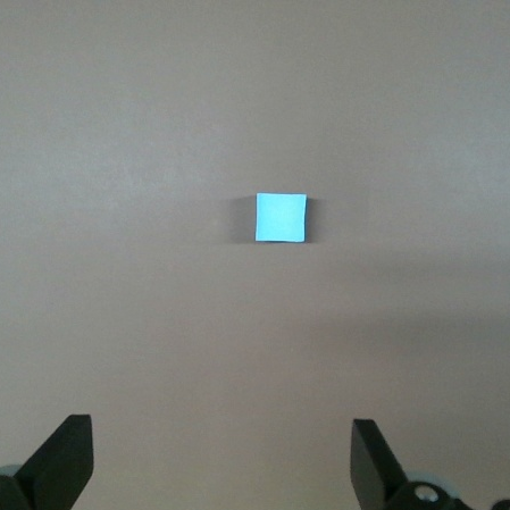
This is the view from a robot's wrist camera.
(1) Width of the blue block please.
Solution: About 60mm across.
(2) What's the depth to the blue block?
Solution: Approximately 549mm.
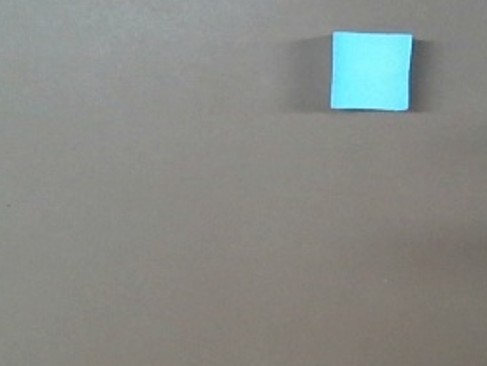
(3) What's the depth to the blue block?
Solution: Approximately 526mm.
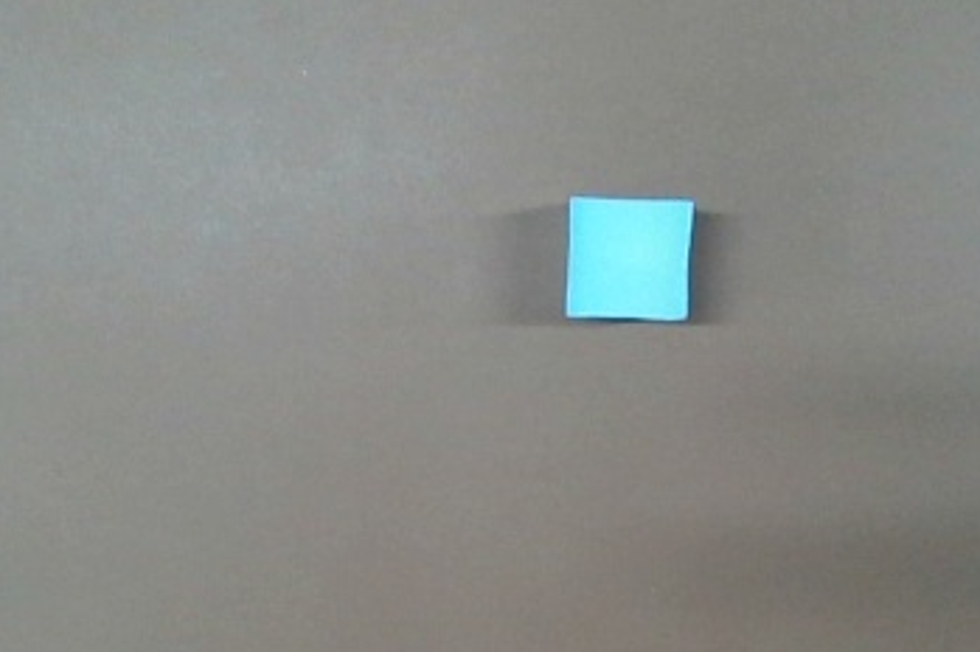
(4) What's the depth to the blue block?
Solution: Approximately 541mm.
